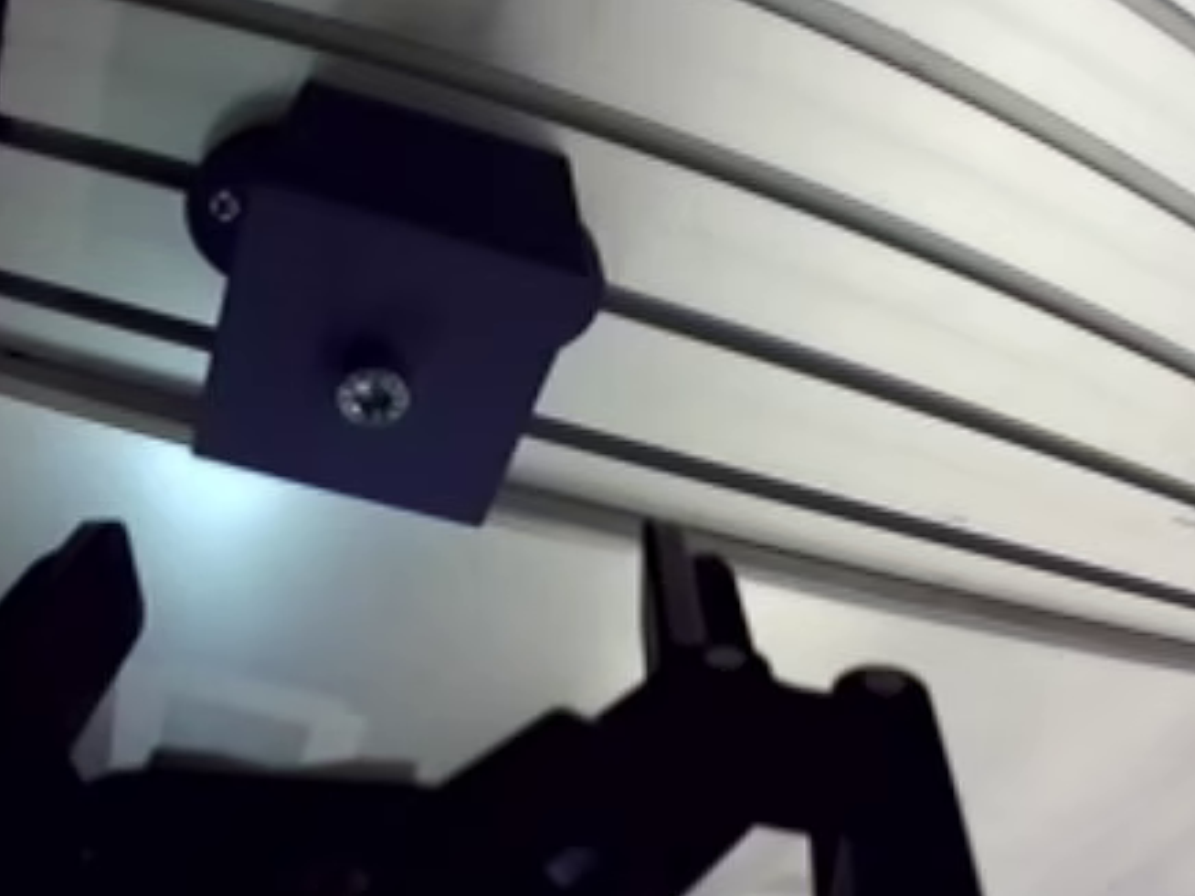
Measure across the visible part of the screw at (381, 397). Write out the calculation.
Physical span ≈ 1.6 cm
Opposite edges: (338, 397), (409, 397)
Span in the image = 409 - 338 = 71 px
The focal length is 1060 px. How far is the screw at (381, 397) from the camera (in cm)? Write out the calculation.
Distance from the camera = focal length · physical span / span in the image = 1060 · 1.6 / 71 = 23.9 cm
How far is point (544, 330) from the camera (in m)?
0.230
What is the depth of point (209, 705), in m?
0.384
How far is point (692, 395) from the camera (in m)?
0.328
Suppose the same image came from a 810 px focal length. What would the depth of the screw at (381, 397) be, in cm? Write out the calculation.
Distance from the camera = focal length · physical span / span in the image = 810 · 1.6 / 71 = 18.3 cm
